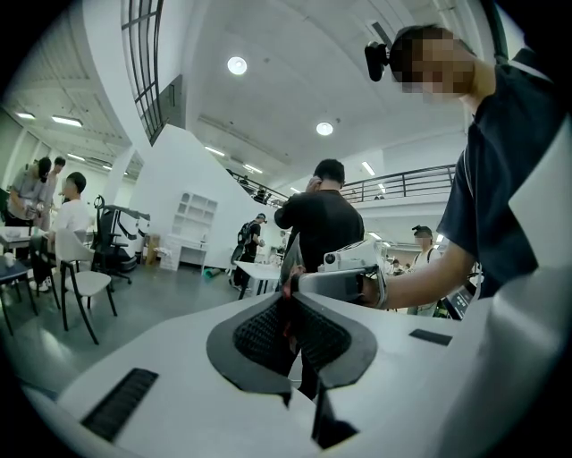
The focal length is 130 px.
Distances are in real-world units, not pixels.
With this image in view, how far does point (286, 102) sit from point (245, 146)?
3779 mm

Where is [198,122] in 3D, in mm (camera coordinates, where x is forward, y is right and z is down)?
(5546, -4760, -5655)

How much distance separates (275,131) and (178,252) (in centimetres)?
652.7

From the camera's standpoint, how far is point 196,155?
3410 mm

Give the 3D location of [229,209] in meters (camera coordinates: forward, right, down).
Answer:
(4.106, -1.814, -0.539)

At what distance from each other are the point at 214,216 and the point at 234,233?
2.716ft

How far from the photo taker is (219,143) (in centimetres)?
713.5

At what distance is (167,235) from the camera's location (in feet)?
8.796

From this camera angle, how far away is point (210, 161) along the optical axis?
368.9 cm

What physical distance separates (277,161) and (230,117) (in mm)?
3734

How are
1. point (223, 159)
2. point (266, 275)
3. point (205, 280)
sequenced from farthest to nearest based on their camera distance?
point (223, 159), point (205, 280), point (266, 275)

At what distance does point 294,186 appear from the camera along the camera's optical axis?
10305 millimetres

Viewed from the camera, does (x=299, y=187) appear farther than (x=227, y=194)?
Yes

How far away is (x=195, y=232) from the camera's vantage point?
3.432m

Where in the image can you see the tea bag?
[288, 328]

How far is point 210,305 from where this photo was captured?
191.0 cm

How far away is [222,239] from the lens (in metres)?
3.960

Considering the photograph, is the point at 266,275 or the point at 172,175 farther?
the point at 172,175
